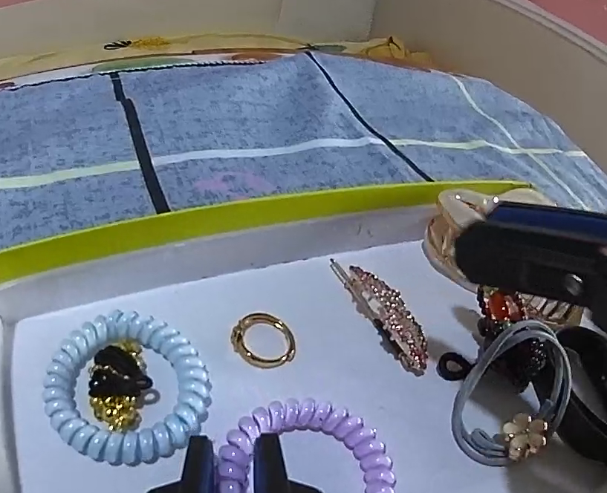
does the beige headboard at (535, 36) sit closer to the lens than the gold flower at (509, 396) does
no

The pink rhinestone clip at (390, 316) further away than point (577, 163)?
no

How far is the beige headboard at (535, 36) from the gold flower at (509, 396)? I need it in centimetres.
approx. 99.0 centimetres

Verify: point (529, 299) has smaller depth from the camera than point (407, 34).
yes

